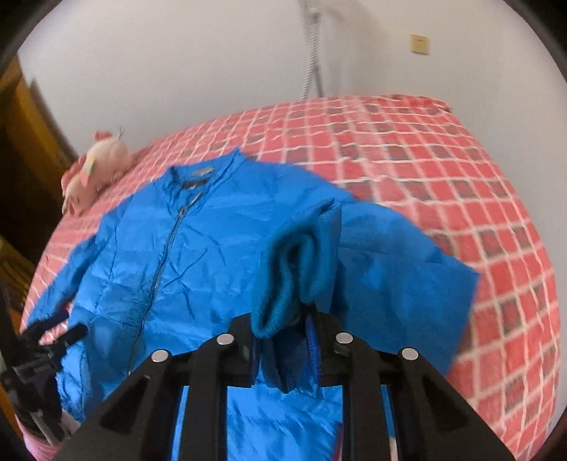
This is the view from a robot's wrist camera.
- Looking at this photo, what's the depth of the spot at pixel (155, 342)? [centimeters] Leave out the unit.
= 18.8
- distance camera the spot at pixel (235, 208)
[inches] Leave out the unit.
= 11.1
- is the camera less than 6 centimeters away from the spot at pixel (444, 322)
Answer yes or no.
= no
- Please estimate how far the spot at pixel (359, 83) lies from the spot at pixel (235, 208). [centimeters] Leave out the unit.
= 86.3
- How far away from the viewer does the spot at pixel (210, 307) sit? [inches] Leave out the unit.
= 8.0
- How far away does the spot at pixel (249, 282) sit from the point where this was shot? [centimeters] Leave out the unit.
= 21.1
